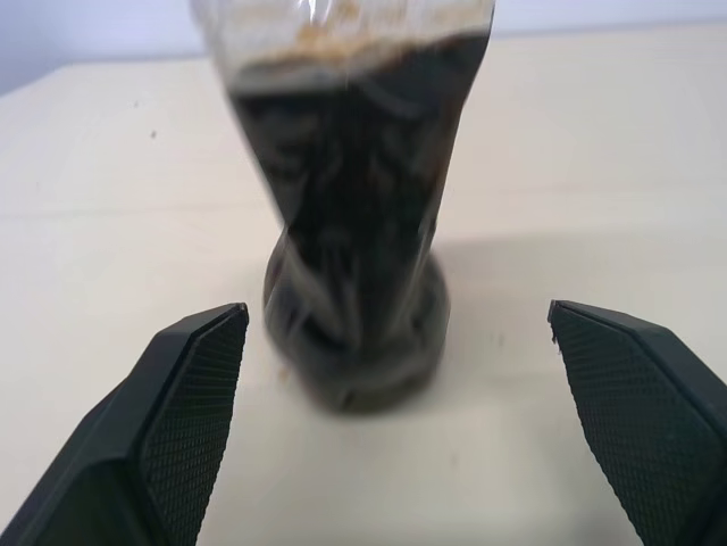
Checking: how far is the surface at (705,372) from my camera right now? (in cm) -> About 6.7 centimeters
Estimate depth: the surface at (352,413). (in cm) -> About 13.2 centimeters
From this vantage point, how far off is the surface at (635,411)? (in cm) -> About 7.2 centimeters
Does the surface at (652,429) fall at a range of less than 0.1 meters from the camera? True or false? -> True
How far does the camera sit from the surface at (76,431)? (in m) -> About 0.060 meters
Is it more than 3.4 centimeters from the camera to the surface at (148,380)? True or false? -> True
